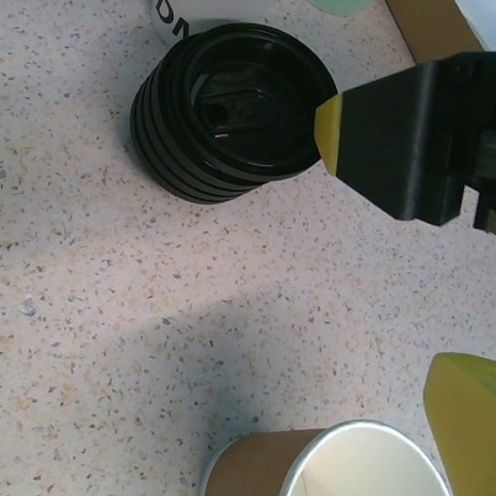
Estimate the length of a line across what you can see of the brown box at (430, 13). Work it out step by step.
Real size: about 5.2 cm
Opposite edges: (401, 30), (455, 0)
Size in pixels = sqrt((455 - 401)^2 + (30 - 0)^2) = 62 px
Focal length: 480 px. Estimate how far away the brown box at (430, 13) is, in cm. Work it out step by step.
Depth = focal length * real size / size in pixels = 480 * 5.2 / 62 = 40.3 cm
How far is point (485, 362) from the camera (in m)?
0.083
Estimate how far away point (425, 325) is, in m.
0.340
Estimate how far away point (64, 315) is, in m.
0.243
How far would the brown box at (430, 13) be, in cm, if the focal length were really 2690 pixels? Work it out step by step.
Depth = focal length * real size / size in pixels = 2690 * 5.2 / 62 = 225.6 cm
